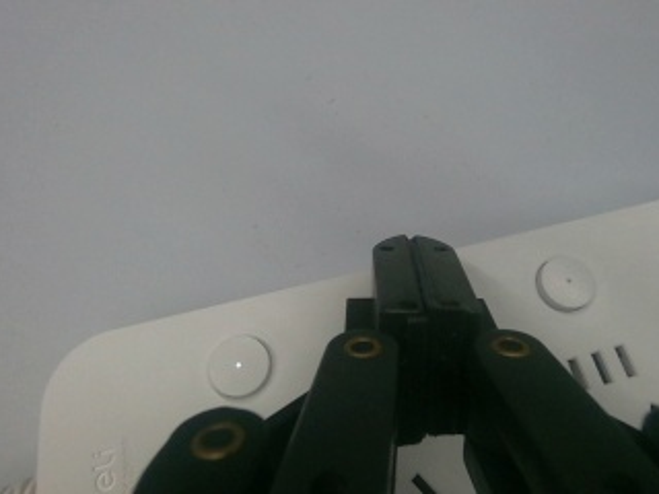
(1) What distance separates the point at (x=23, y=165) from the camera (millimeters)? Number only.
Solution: 171
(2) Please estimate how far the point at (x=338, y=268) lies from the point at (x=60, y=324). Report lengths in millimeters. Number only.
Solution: 89
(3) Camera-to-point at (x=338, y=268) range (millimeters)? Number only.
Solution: 149
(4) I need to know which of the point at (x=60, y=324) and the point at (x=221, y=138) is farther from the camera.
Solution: point at (x=221, y=138)
